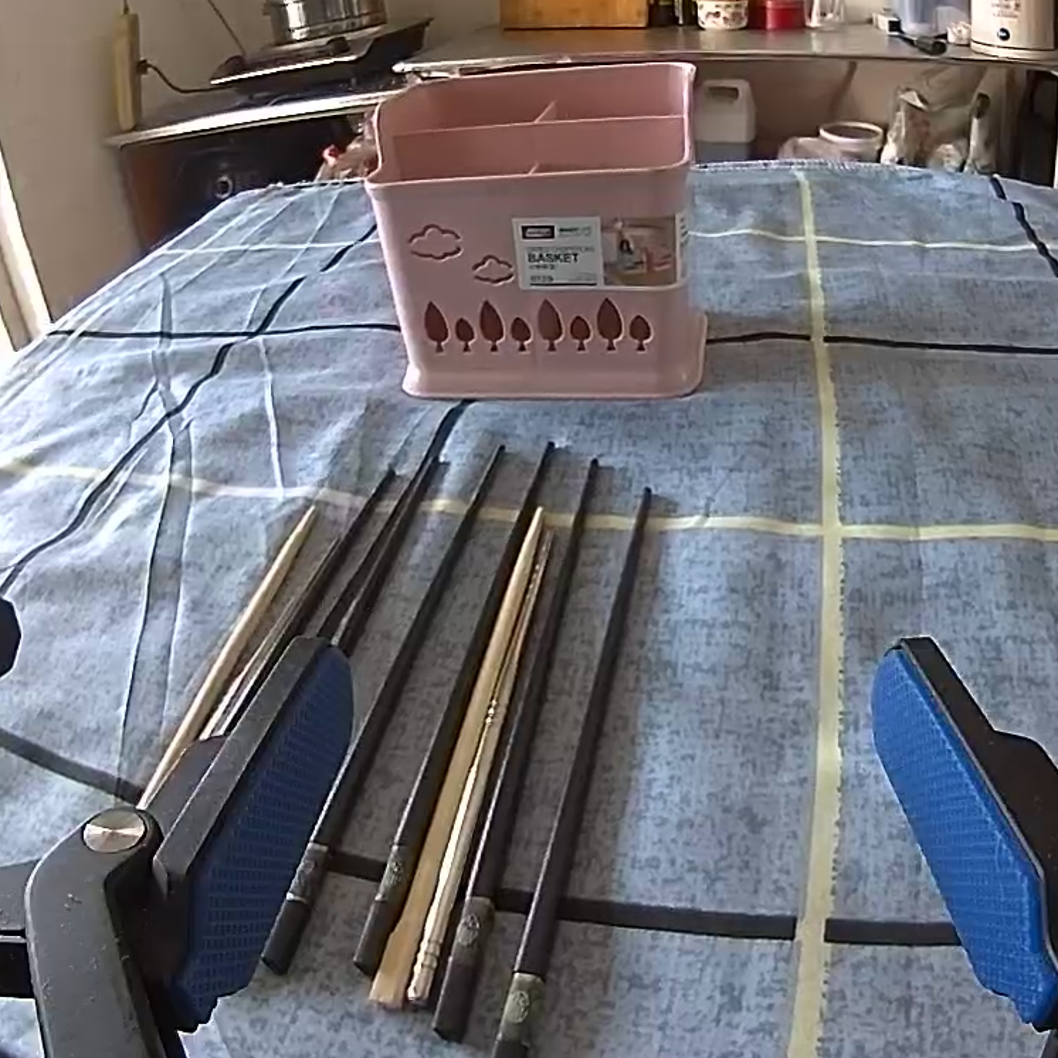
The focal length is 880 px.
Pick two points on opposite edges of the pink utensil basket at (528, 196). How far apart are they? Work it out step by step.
True span ≈ 14.0 cm
Opposite edges: (383, 243), (686, 228)
Span in pixels = √((686 - 383)² + (243 - 228)²) = 303 px
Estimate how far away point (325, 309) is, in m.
0.523
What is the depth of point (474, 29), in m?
1.726
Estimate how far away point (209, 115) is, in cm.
144.1
